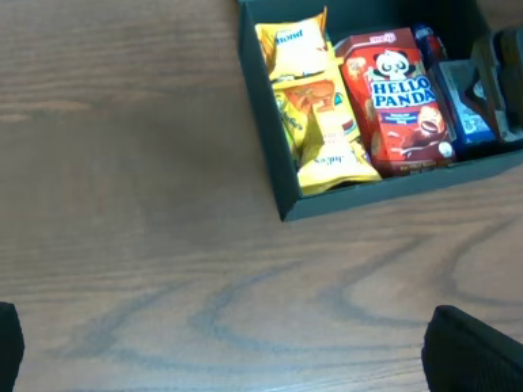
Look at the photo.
Would moving the gripper right in the camera's view bring it closer to the yellow packet near (x=292, y=42)?
=> Yes.
To protect a centred gripper from the Hello Panda box near (x=393, y=96), on which side should a bumper pad go, right or left?
=> Right.
